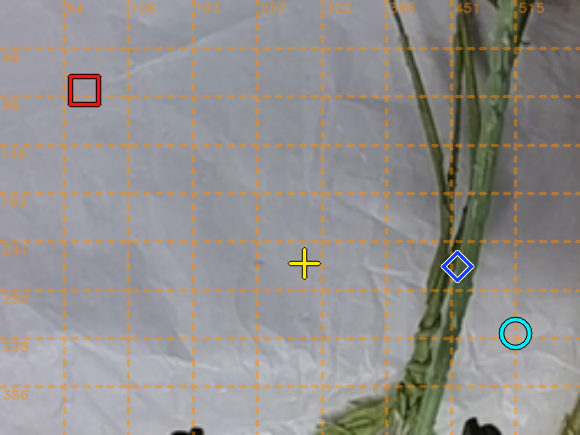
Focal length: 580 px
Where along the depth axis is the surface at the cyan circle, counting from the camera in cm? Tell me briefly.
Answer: Depth: 17.3cm.
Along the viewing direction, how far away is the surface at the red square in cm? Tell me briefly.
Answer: The surface at the red square sits about 20.3cm away.
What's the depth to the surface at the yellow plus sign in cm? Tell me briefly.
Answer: About 18.6cm from the camera.
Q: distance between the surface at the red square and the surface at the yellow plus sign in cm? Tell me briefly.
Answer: About 10.2cm.
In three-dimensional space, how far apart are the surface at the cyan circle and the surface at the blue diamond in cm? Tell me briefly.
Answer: They're about 3.0cm apart.
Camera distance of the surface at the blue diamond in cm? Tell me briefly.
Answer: The surface at the blue diamond sits about 17.1cm away.
